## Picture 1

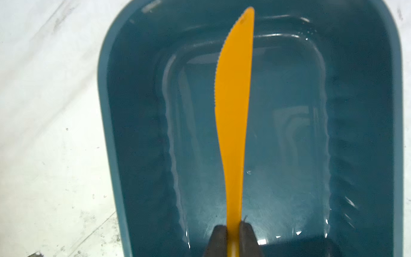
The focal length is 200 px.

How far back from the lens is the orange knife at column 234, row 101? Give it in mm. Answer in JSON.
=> {"value_mm": 79}
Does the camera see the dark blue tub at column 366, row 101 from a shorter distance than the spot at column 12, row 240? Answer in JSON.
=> {"value": true}
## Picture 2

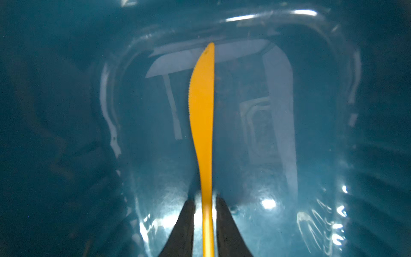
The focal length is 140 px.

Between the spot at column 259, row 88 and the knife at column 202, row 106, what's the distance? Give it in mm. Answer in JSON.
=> {"value_mm": 33}
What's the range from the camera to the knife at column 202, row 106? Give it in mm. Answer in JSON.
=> {"value_mm": 80}
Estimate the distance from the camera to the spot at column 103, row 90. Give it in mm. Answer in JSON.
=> {"value_mm": 78}
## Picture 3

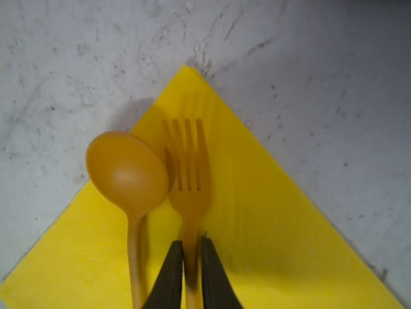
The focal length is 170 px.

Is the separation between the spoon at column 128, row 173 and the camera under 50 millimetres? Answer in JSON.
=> {"value": false}
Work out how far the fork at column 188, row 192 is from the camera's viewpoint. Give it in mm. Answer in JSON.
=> {"value_mm": 88}
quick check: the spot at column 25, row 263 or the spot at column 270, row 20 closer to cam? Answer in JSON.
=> {"value": "spot at column 270, row 20"}
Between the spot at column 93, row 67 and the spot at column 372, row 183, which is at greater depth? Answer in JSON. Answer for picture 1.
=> {"value": "spot at column 93, row 67"}
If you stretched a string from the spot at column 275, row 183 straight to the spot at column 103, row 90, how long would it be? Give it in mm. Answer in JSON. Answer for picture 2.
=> {"value_mm": 113}
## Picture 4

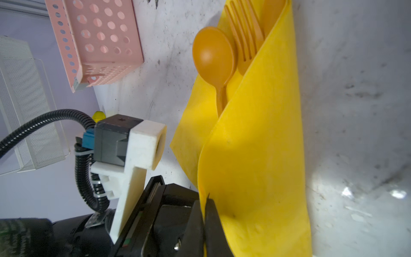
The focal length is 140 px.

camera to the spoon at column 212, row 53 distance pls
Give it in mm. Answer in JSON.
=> {"value_mm": 117}
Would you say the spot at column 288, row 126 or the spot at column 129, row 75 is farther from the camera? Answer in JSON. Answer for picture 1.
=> {"value": "spot at column 288, row 126"}
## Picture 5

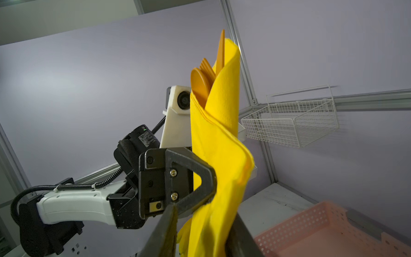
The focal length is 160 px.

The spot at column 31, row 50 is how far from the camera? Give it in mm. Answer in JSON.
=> {"value_mm": 542}
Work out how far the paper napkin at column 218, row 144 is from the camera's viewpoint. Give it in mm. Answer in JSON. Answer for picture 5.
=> {"value_mm": 106}
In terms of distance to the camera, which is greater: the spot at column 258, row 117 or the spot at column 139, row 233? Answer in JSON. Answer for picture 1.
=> {"value": "spot at column 258, row 117"}
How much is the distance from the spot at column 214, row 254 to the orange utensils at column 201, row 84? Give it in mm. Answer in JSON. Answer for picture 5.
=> {"value_mm": 110}
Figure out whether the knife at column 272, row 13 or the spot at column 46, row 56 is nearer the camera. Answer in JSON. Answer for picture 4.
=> {"value": "knife at column 272, row 13"}
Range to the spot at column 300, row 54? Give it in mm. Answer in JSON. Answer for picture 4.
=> {"value_mm": 90}
